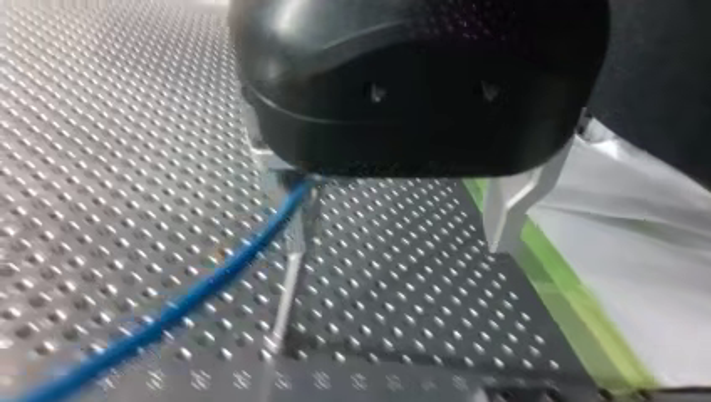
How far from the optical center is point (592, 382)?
31.6cm

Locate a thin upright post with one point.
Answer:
(289,268)

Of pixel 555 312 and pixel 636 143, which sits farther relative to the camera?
pixel 636 143

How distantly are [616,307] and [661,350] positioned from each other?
4.3 cm

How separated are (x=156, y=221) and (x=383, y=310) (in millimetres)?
157

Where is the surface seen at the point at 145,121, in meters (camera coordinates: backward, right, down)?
(-0.432, -0.183, -0.081)

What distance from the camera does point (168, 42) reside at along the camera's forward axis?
0.594 m

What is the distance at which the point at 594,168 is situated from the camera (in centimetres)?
67.3

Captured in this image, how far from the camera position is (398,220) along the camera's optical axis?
1.347 feet

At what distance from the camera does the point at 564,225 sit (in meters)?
0.485

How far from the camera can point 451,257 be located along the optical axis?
1.271 ft

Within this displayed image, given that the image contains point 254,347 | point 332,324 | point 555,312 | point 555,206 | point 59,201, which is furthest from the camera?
point 555,206

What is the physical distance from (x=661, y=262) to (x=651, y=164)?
1.075 ft

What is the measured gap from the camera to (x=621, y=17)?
2.521 feet

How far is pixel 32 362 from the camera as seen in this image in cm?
22.9

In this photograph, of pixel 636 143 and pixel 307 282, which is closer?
pixel 307 282

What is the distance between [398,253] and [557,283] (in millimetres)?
130

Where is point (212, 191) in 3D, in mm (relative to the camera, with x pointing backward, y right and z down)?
(-377, -110, -19)
